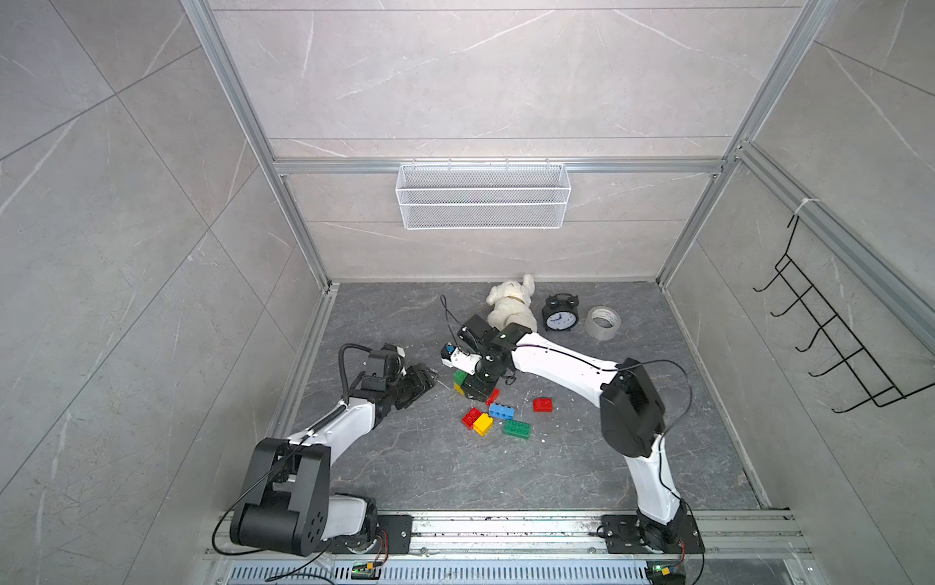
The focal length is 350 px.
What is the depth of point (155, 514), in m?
0.63
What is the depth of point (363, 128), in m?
0.88
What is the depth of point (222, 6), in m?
0.70
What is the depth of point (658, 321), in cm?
112.9
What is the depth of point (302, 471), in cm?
44.0
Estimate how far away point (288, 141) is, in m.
0.91
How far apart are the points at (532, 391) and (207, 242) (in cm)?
83.4
